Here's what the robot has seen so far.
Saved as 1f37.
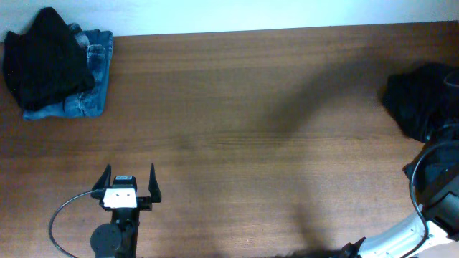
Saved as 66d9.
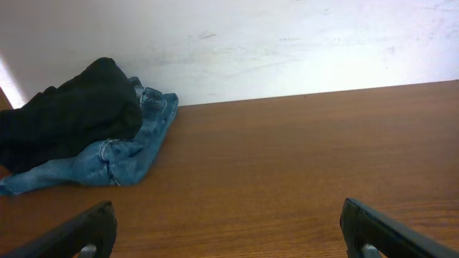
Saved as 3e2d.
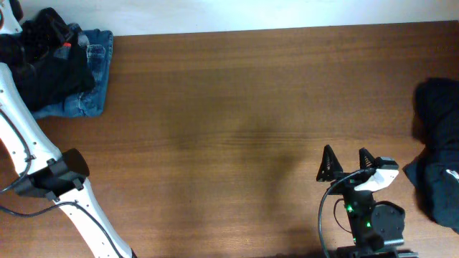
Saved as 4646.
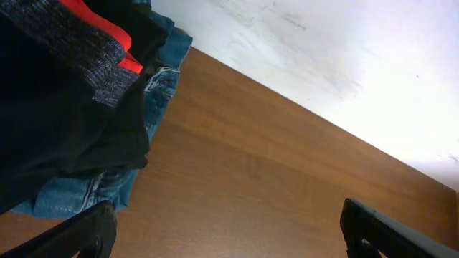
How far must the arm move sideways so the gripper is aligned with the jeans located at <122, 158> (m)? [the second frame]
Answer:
Measured sideways from the fingers, the position of the jeans located at <122, 158> is 0.162 m to the left.
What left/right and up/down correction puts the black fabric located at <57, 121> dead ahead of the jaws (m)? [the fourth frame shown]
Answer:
Pointing the fingers straight at the black fabric located at <57, 121> calls for a shift of 0.112 m to the left and 0.011 m up.
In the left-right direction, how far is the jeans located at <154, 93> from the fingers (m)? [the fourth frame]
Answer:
To line the gripper up with the jeans located at <154, 93>, it needs to move 0.102 m to the left.
